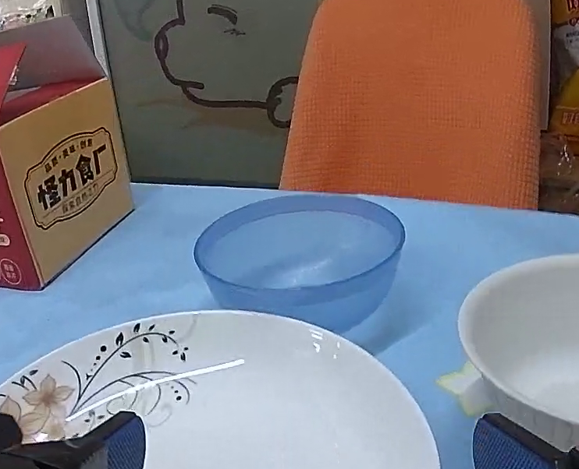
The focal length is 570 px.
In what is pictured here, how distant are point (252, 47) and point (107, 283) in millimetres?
1212

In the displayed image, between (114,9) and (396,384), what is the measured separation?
1.63 m

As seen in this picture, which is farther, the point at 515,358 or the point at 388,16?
the point at 388,16

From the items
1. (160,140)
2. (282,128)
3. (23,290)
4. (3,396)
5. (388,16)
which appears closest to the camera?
(3,396)

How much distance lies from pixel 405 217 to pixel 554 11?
87.6 cm

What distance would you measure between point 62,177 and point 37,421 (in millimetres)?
191

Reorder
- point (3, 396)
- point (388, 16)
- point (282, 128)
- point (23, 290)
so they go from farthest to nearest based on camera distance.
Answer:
point (282, 128) → point (388, 16) → point (23, 290) → point (3, 396)

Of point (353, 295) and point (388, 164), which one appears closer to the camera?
point (353, 295)

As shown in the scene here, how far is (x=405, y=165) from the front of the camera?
0.81 metres

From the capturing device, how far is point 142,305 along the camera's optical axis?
31.9 centimetres

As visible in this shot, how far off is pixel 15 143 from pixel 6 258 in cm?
7.5

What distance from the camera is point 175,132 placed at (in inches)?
65.28

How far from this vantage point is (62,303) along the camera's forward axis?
33.2cm

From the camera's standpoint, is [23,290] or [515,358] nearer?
[515,358]

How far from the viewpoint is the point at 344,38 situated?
2.684 feet

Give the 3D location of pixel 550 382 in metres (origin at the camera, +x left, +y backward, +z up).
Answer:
(-0.109, -0.222, -0.061)

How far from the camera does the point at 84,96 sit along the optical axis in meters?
0.38

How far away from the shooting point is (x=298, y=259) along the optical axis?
33.5 cm

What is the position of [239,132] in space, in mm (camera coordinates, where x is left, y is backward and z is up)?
(136, -1579, 279)

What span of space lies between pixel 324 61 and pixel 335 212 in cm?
56.8

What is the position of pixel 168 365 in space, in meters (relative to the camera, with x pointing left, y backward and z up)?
(0.053, -0.245, -0.056)

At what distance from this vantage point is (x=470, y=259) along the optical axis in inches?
12.70

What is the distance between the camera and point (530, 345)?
225 millimetres
